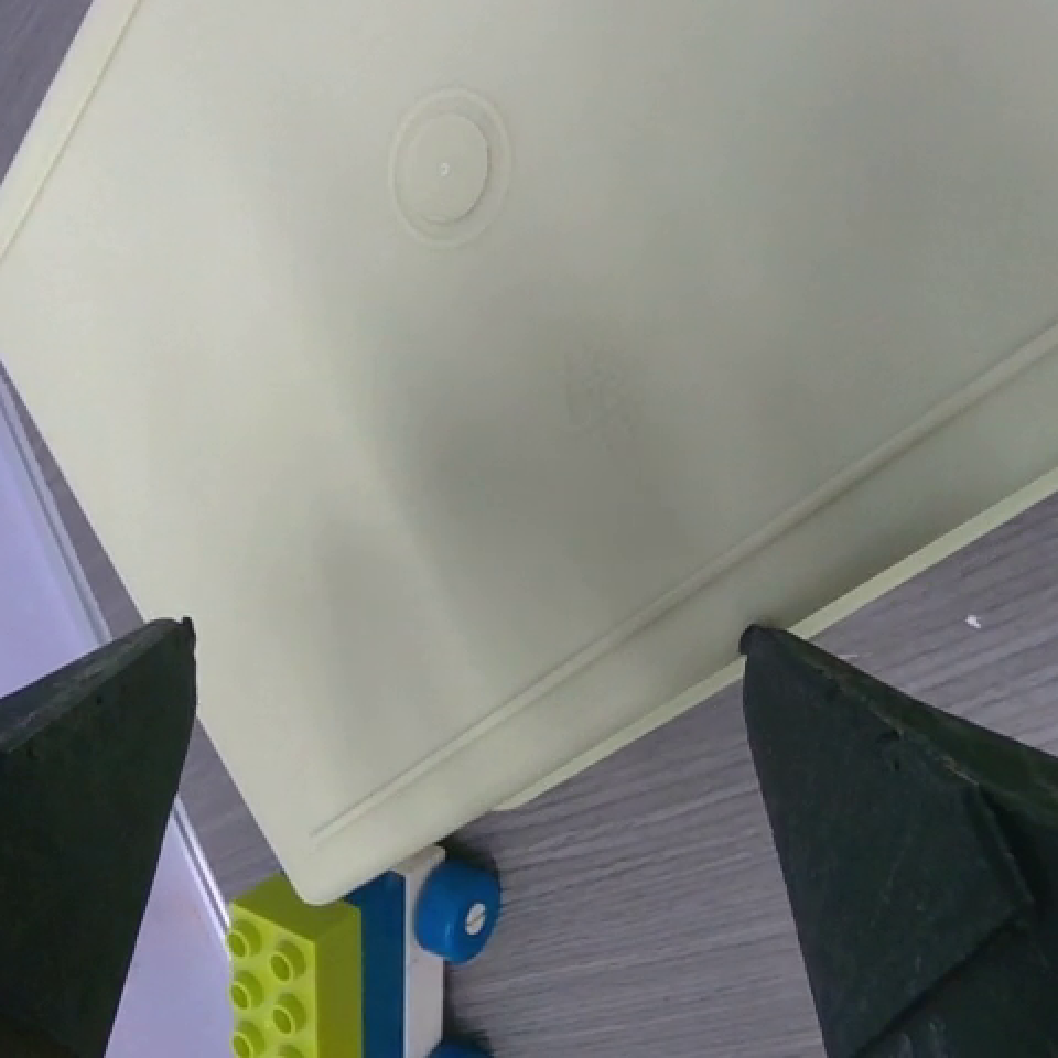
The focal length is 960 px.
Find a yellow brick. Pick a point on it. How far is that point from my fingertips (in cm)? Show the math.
Where the fingertips would meet: at (468, 649), depth ≈ 14.9 cm
Yellow brick: at (294, 942), depth ≈ 24.5 cm
Ahead = object depth − fingertip depth = 24.5 − 14.9 = 9.6 cm
Right of the fingertips ≈ -4.7 cm
Down from the fingertips ≈ 8.7 cm
Total distance = √(ahead² + right² + down²) = √(9.6² + (-4.7)² + 8.7²) = 13.8 cm
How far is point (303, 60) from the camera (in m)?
0.177
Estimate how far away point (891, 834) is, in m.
0.097
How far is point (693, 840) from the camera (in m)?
0.250
